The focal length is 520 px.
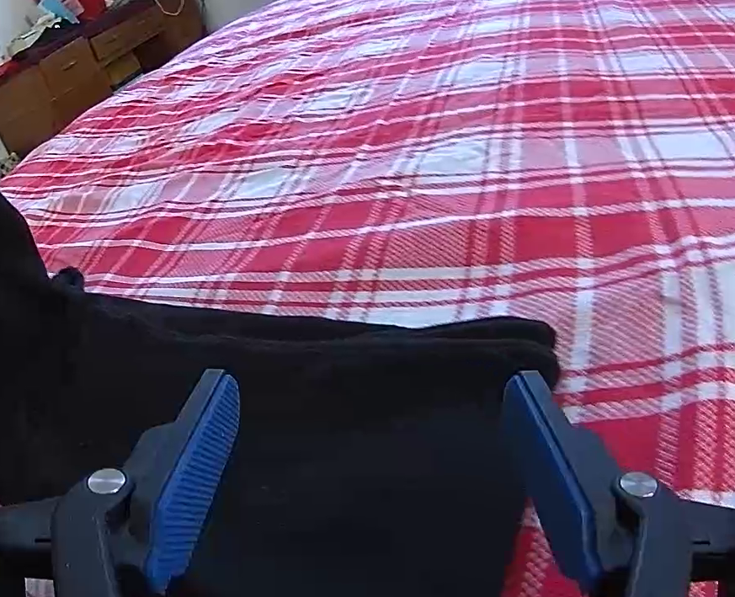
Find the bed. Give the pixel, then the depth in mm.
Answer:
(657, 183), 278 mm

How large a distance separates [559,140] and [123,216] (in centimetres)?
39.7

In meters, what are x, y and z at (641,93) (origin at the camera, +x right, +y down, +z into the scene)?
(0.233, -0.168, 0.370)

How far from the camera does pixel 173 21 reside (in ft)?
7.462

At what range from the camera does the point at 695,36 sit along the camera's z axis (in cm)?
43.2

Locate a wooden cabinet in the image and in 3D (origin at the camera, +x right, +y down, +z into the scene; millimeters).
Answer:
(85, 66), at (-1216, -958, 1817)

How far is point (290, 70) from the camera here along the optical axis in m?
0.674

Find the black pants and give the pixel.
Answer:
(335, 461)

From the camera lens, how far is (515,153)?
1.153 ft

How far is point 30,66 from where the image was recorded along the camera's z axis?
1641 mm

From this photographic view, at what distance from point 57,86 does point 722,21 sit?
2.191m

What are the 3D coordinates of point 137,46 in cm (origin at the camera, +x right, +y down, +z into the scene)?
(-120.0, -126.8, 226.2)

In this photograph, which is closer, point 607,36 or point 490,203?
point 490,203

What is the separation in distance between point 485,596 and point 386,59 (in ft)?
1.979

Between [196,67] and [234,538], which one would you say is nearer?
[234,538]

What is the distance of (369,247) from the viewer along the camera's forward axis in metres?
0.319

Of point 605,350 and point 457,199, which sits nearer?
point 605,350

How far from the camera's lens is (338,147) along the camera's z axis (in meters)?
0.440

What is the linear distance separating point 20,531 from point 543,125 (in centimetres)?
40.1

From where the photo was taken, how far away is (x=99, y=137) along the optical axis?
0.705 metres
